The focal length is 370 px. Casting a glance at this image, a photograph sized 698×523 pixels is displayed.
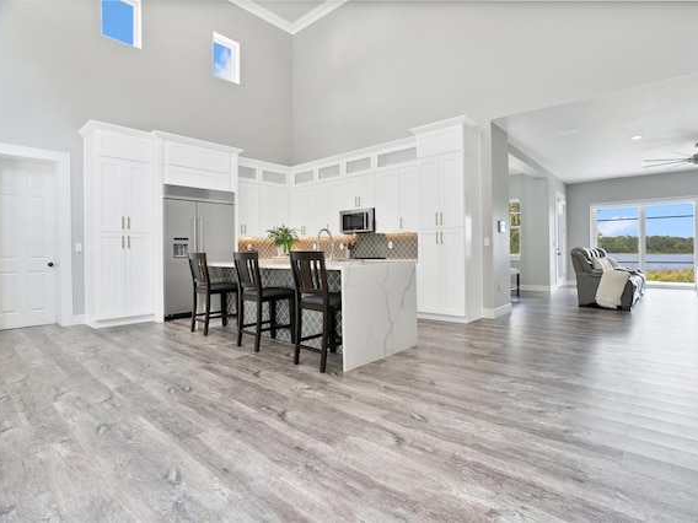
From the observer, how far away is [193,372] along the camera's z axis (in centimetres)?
301

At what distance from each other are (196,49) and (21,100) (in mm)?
2782

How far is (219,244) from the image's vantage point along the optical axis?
5.96 metres

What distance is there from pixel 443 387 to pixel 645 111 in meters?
5.15

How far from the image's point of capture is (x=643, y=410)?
2101 millimetres

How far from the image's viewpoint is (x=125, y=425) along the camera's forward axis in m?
2.09

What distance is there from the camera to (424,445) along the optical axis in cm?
179

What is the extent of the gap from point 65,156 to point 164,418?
4.63 meters

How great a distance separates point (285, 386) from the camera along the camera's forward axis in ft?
8.71

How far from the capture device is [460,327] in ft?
15.3

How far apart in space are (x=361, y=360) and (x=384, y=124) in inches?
187

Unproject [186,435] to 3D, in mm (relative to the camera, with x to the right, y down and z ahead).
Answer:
(-839, 902, 1959)

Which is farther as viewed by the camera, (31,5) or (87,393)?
(31,5)

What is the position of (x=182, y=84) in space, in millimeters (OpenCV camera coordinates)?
(-2782, -2986, 6354)

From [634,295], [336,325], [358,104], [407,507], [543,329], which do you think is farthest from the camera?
[358,104]

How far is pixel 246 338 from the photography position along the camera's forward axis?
424 cm

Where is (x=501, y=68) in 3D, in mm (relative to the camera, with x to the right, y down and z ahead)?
(2151, -2710, 5073)

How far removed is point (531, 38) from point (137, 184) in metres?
5.71

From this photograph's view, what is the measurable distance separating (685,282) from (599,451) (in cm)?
1021

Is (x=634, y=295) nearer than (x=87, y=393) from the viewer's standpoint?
No

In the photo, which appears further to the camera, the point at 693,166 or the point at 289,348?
the point at 693,166

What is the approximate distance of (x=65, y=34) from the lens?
514 cm

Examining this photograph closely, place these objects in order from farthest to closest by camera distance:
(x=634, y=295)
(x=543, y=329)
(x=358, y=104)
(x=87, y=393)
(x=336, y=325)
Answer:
(x=358, y=104)
(x=634, y=295)
(x=543, y=329)
(x=336, y=325)
(x=87, y=393)
